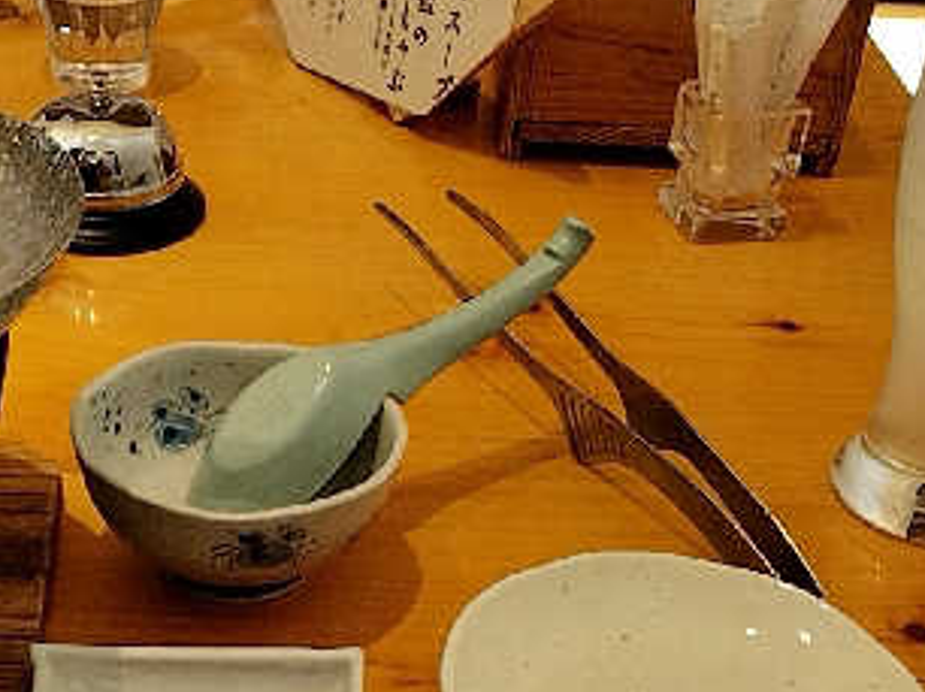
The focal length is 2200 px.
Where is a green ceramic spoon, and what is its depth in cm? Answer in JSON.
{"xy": [355, 391], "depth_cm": 63.2}
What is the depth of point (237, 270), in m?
0.790
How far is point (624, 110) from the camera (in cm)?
85.4
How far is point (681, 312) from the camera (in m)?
0.769
